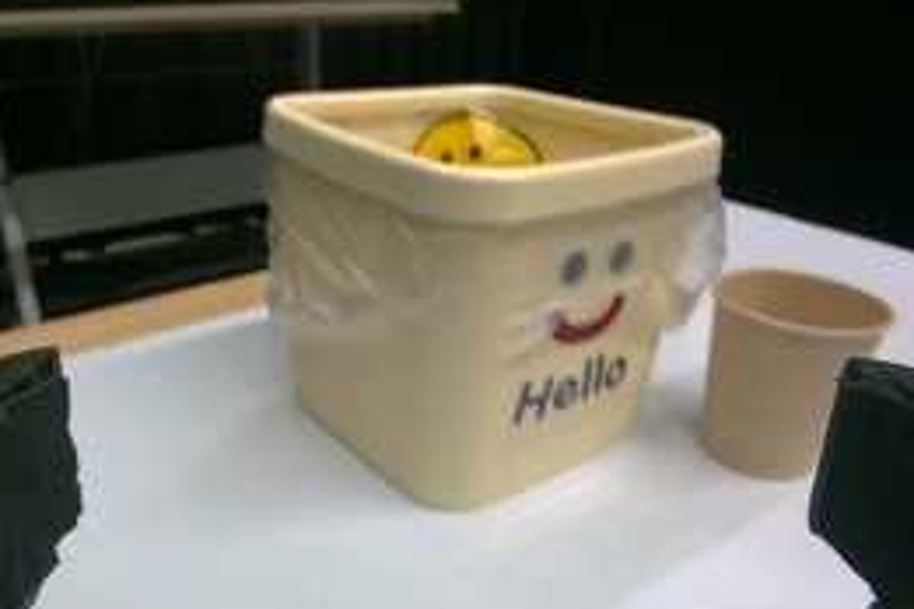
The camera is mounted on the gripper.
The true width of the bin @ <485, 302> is 20.5 centimeters.
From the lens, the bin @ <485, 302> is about 27.6 centimeters away.
